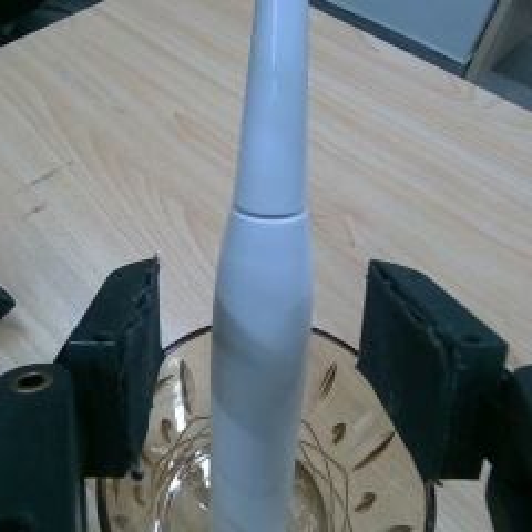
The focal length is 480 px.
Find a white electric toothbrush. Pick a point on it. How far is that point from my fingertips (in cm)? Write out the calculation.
Where the fingertips would meet: pixel (259, 293), depth ≈ 11.2 cm
White electric toothbrush: pixel (262, 318), depth ≈ 8.7 cm
Ahead = object depth - fingertip depth = 8.7 - 11.2 = -2.5 cm
Right of the fingertips ≈ -0.1 cm
Down from the fingertips ≈ 0.3 cm
Distance = √(ahead² + right² + down²) = √((-2.5)² + (-0.1)² + 0.3²) = 2.5 cm
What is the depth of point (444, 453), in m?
0.073
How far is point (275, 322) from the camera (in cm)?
8.8
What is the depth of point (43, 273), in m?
0.261
